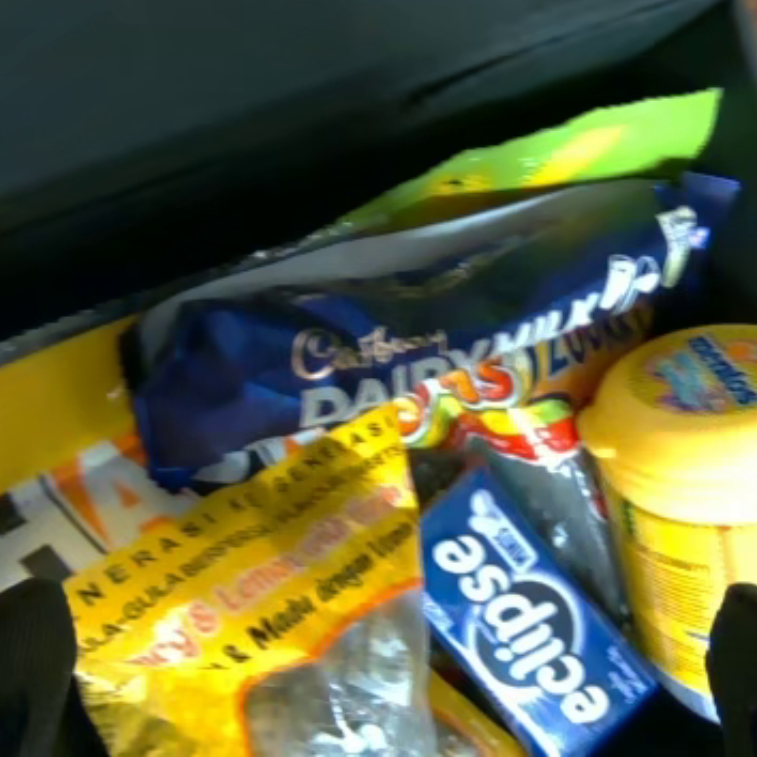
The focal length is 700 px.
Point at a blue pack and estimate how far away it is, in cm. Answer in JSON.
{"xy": [554, 663], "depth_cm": 17.2}
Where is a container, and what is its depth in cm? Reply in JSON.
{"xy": [725, 415], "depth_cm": 14.1}
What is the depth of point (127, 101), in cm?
12.4
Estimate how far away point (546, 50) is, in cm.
14.2
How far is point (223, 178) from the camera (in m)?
0.14
